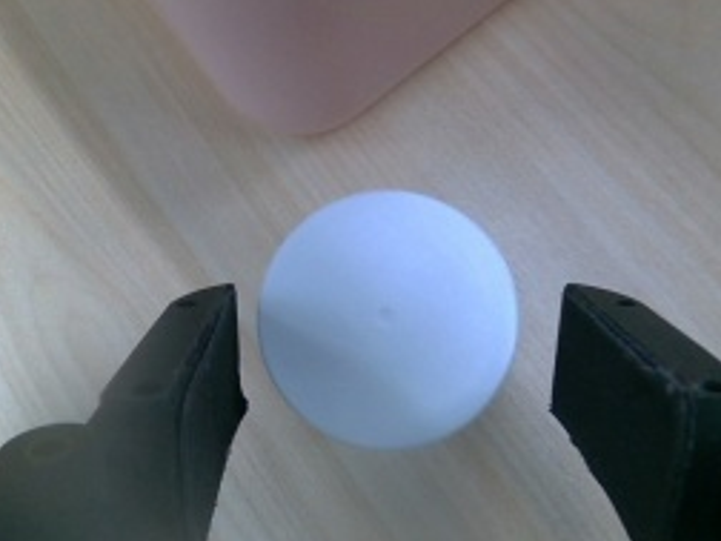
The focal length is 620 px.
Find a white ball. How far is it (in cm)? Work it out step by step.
Pixel: (387, 299)
Opposite edges: (297, 228), (479, 411)
Size in the image = √((479 − 297)² + (411 − 228)²) = 258 px
True size ≈ 4.0 cm
Distance from the camera = focal length × true size ÷ size in the image = 620 × 4.0 ÷ 258 = 9.6 cm
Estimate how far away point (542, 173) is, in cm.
15.1
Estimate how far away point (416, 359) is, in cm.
9.5
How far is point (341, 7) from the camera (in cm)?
15.9
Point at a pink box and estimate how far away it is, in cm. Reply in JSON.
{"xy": [307, 27], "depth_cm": 16.0}
